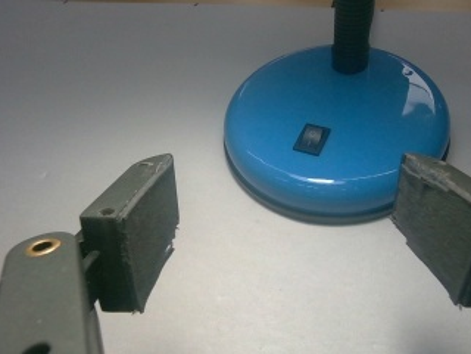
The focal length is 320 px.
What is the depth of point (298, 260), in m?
0.167
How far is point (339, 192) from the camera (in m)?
0.167
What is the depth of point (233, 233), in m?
0.182
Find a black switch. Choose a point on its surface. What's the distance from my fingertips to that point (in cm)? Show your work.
Where the fingertips would meet: pixel (288, 195), depth ~ 11.2 cm
Black switch: pixel (312, 136), depth ~ 18.2 cm
Forward = object depth - fingertip depth = 18.2 - 11.2 = 7.0 cm
Right of the fingertips ~ 2.0 cm
Down from the fingertips ~ -2.9 cm
Total distance = sqrt(forward**2 + right**2 + down**2) = sqrt(7.0**2 + 2.0**2 + (-2.9)**2) = 7.8 cm
